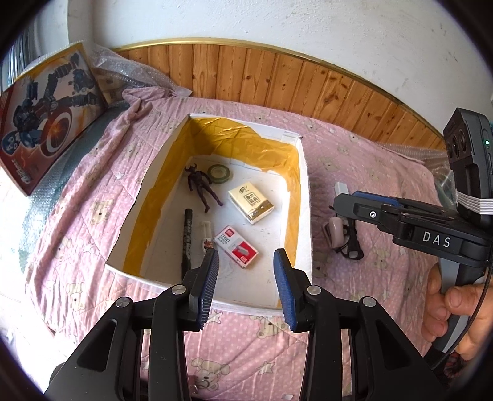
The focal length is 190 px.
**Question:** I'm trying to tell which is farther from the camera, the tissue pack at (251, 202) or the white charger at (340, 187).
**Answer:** The white charger.

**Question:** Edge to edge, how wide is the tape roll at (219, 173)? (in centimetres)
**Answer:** 4.8 centimetres.

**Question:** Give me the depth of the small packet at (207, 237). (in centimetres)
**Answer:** 31.8 centimetres.

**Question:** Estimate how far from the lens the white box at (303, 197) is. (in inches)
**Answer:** 10.3 inches.

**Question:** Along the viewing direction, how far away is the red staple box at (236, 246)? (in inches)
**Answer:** 12.0 inches.

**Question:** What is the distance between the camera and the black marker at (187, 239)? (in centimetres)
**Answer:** 30.1 centimetres.

